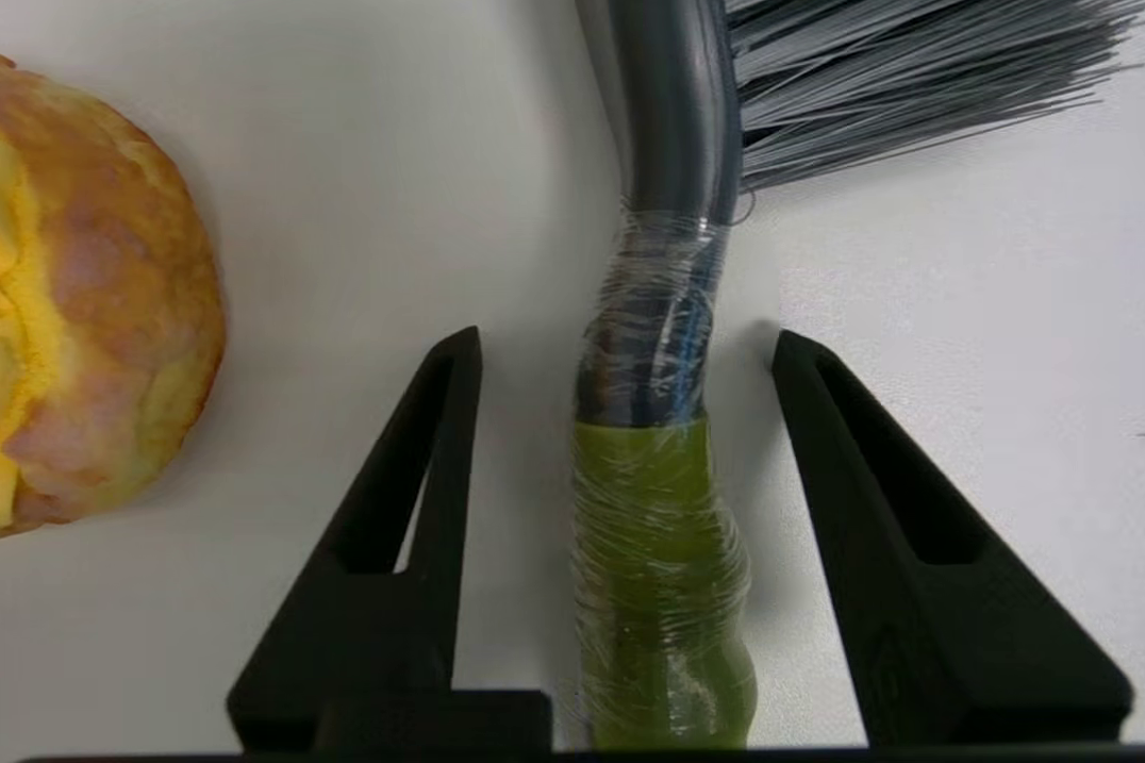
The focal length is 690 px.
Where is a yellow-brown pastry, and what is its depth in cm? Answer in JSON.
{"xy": [61, 317], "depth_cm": 9.3}
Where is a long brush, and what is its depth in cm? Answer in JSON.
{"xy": [770, 90], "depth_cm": 12.4}
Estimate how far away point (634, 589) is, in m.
0.110
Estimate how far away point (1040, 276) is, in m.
0.130
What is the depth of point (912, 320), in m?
0.130
